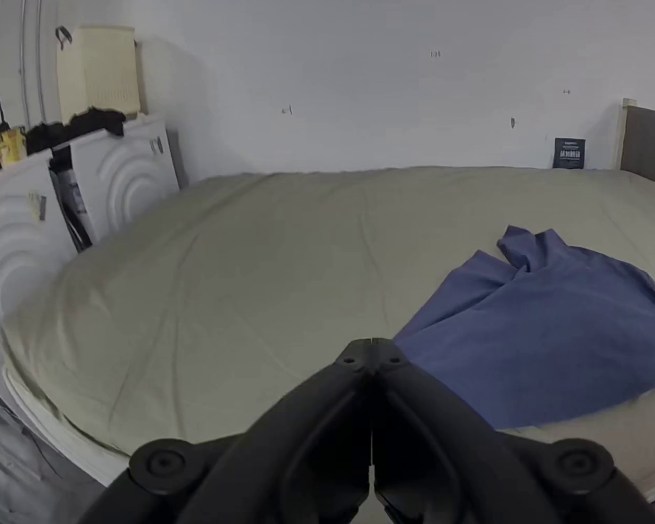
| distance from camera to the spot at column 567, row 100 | 85 cm |
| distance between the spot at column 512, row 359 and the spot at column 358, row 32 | 121 cm |
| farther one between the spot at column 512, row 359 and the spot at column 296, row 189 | the spot at column 296, row 189 |
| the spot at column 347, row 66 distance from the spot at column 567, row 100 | 99 cm |
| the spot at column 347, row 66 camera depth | 101 cm |
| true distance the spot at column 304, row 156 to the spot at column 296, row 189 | 35 cm |
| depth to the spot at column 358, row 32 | 93 cm |
